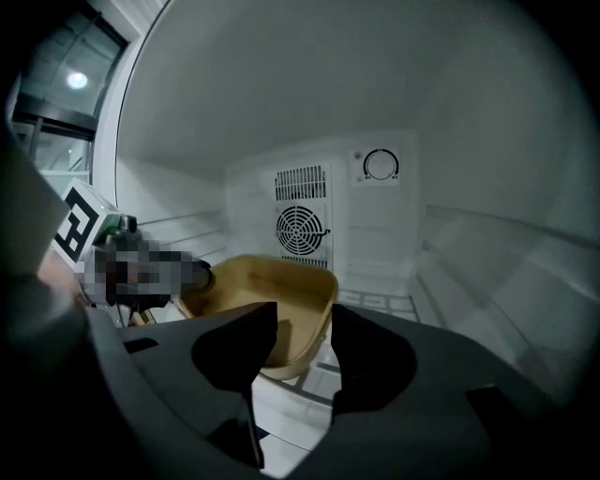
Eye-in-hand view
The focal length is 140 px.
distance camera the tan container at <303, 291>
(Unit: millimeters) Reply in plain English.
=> It's about 150 mm away.
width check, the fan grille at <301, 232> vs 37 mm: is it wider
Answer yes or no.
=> yes
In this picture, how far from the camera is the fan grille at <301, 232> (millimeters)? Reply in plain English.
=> Approximately 219 mm.
